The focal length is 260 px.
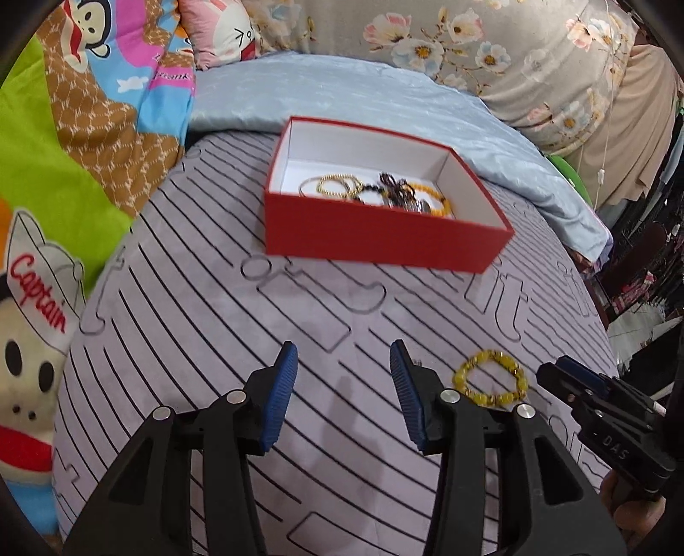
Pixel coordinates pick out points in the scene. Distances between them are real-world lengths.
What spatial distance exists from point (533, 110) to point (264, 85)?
1.19m

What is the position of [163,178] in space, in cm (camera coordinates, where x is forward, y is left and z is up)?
(29.6, 25.9, 14.4)

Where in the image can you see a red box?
(375,238)

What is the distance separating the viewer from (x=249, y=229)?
23.4 centimetres

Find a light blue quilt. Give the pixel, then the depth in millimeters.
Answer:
(384, 94), 569 millimeters

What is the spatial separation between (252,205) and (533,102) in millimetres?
1336

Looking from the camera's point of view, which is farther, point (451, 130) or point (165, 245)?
point (451, 130)

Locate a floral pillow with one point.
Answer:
(534,56)

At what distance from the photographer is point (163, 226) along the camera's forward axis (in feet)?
0.70

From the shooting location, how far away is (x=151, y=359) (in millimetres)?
144

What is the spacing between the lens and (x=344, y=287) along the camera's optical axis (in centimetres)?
21.7

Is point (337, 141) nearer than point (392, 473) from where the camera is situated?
No

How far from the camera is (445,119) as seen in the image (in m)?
0.55

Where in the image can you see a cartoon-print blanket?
(85,107)

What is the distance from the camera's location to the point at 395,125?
407 millimetres

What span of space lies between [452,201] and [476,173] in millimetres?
163

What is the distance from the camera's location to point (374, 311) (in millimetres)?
210

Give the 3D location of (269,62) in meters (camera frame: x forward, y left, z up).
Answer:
(0.649, 0.247, 0.735)

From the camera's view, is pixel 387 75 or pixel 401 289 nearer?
pixel 401 289

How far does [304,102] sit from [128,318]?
43.4cm

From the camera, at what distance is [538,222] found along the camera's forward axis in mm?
389
